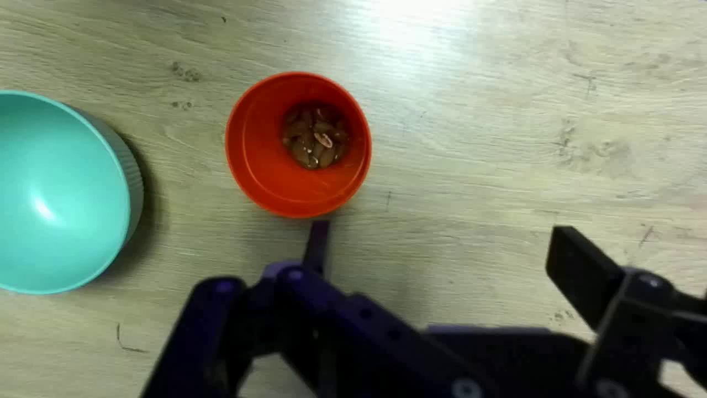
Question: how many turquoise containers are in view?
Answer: there's one, partly cut off at the left edge.

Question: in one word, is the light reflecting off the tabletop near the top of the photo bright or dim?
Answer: bright

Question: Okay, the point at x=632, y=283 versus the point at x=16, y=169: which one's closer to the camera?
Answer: The point at x=632, y=283

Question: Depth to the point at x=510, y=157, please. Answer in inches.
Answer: 13.9in

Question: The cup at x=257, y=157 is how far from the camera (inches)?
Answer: 10.6in

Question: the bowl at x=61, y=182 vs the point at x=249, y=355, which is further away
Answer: The bowl at x=61, y=182

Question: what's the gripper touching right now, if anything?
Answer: one of its dark fingers seems to be at the rim of the red-orange cup.

